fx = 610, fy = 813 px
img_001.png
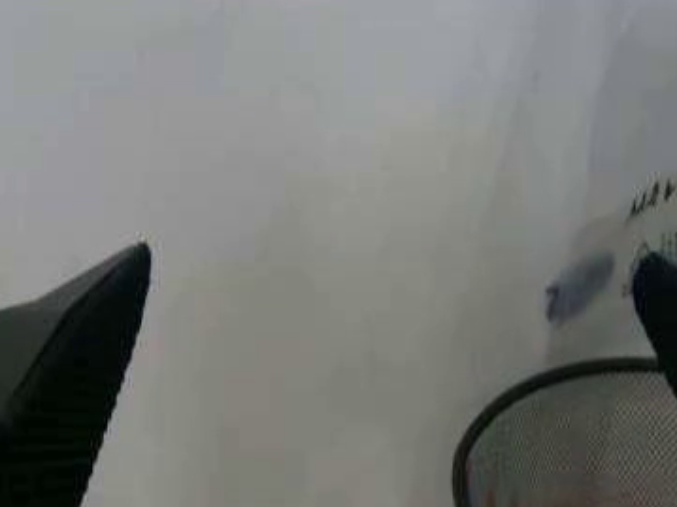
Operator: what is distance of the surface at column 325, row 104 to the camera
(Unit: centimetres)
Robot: 42.0
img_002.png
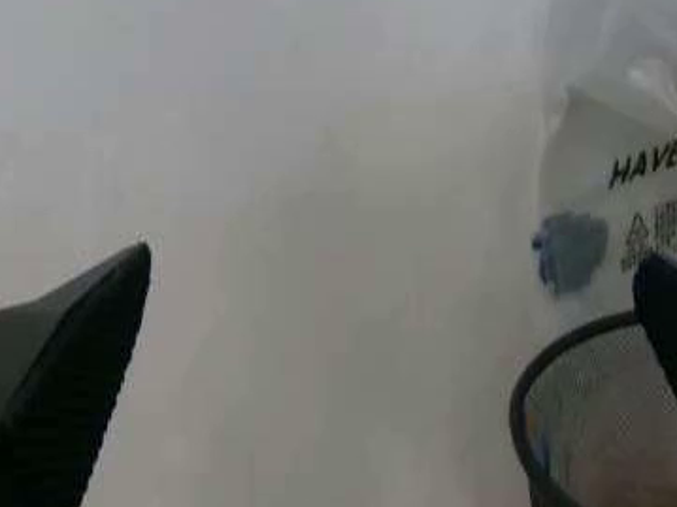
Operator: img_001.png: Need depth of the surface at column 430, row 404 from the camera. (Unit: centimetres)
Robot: 48.3
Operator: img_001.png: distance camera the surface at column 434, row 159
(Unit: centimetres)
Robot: 44.5
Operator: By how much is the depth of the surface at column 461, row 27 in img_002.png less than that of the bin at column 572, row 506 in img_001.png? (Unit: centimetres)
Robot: 8.2
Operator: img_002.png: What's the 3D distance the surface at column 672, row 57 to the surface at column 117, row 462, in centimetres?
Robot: 45.6
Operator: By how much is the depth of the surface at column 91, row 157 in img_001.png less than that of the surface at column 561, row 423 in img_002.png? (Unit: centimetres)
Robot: 6.4
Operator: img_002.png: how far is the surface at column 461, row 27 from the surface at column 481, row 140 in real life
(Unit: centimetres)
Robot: 6.1
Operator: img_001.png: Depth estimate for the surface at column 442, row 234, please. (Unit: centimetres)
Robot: 45.8
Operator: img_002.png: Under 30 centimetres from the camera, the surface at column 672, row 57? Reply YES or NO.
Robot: NO
